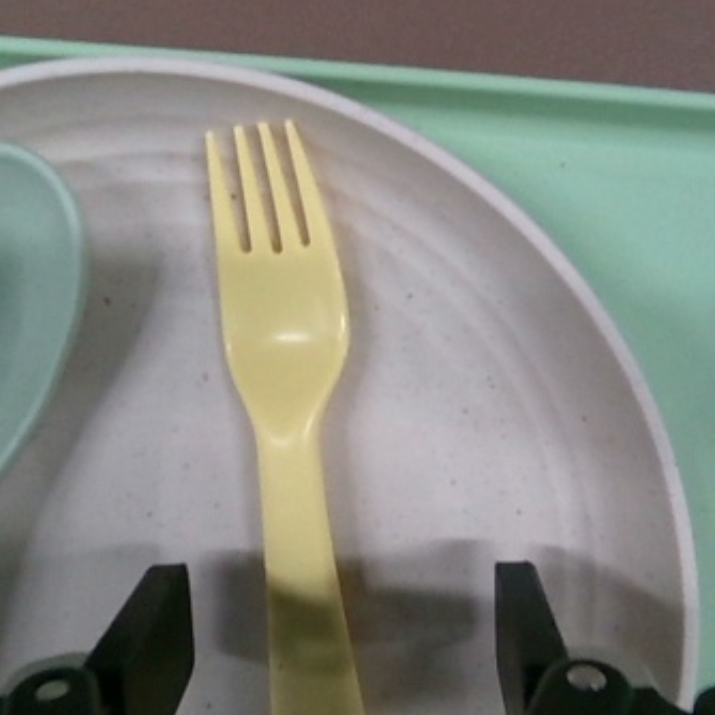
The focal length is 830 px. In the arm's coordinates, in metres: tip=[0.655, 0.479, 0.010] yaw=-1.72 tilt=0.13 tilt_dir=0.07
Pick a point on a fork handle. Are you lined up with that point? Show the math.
Fork handle: at (309, 641)
Where the gripper would land: (342, 600)
Offset right in the picture ≈ -0.006 m
Offset up in the picture ≈ -0.005 m
Picture right, in the arm's axes = (cos(yaw), sin(yaw)) = (cos(-1.72), sin(-1.72)) = (-0.149, -0.989)
Picture up, in the arm's axes = (-sin(yaw), cos(yaw)) = (0.989, -0.149)
Move = offset right × picture right + offset up × picture up = -0.006 × (-0.149, -0.989) + (-0.005) × (0.989, -0.149) = (-0.004, 0.007) m
Goal = tip + move = (0.655, 0.479) + (-0.004, 0.007) = (0.651, 0.486) m
Distance to move = √((-0.004)² + 0.007²) = 0.008 m
Lined up (within 0.02 m)? 0.008 < 0.02, so yes
